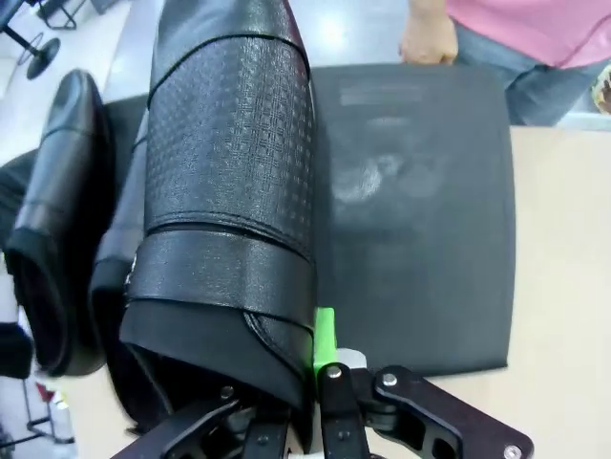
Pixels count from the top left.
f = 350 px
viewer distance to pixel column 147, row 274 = 3.8 inches
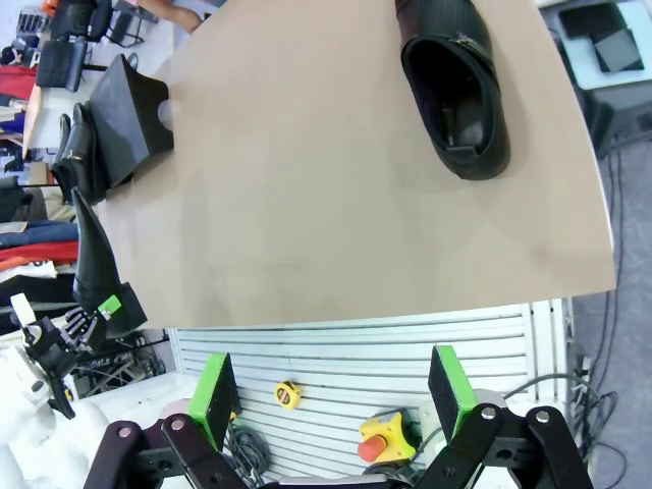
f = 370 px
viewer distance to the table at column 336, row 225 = 18.9 inches
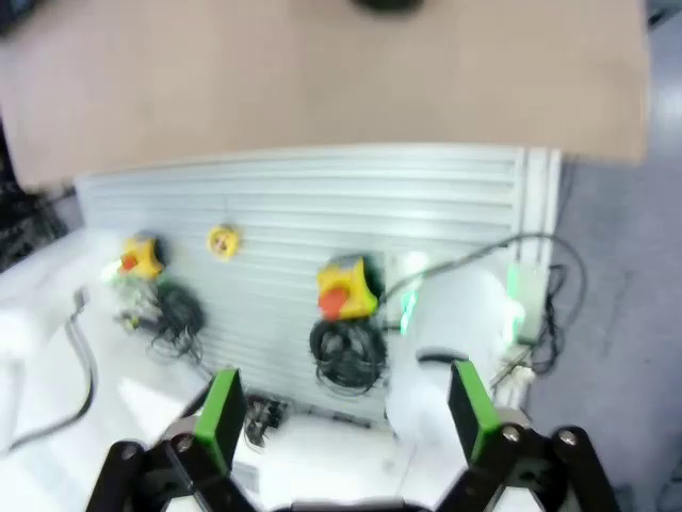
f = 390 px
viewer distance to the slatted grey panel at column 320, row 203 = 23.6 inches
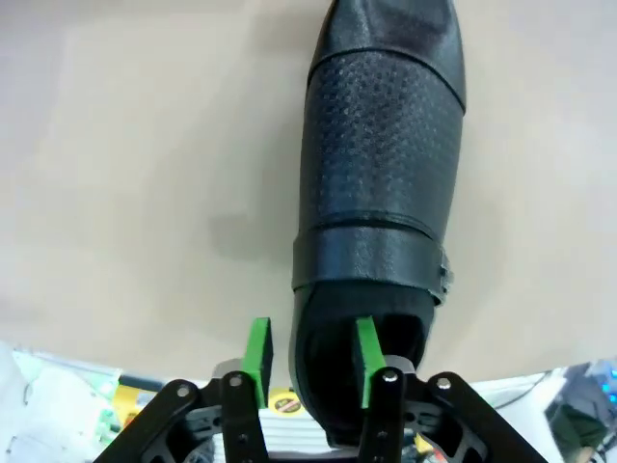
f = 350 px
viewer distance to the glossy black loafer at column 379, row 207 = 5.4 inches
